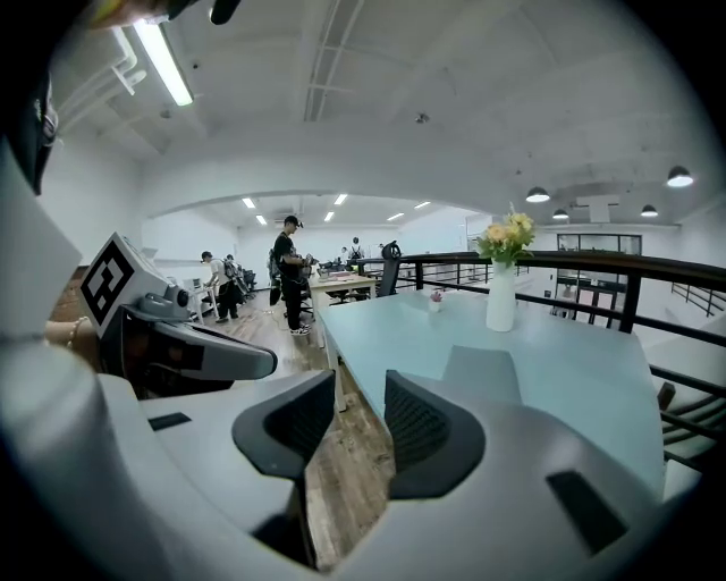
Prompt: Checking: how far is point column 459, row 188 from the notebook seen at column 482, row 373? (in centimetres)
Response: 418.4 cm.

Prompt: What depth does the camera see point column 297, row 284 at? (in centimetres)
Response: 237.0 cm.

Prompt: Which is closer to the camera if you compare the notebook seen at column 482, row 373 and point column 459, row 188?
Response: The notebook seen at column 482, row 373.

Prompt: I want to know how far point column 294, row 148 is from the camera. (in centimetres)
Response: 209.5 cm.

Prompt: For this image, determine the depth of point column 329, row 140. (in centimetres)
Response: 222.6 cm.

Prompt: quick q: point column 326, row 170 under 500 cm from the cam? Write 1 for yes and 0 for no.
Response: 1

